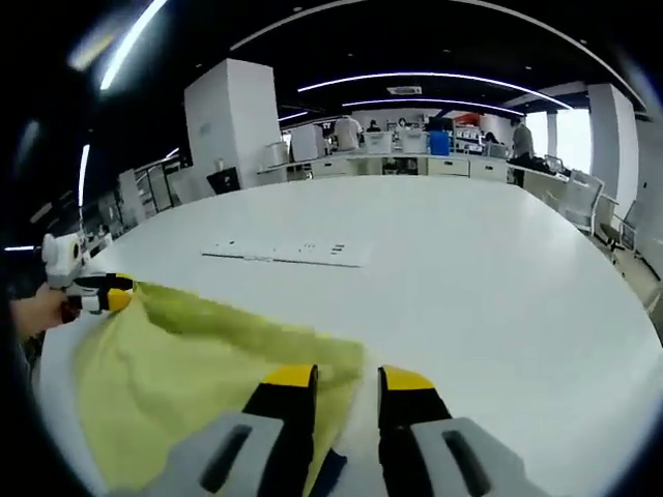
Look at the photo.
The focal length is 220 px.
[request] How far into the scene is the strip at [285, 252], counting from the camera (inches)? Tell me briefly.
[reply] About 11.5 in.
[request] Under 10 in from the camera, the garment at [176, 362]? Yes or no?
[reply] yes
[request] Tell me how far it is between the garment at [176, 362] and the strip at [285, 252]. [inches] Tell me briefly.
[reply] It comes to 7.9 in.
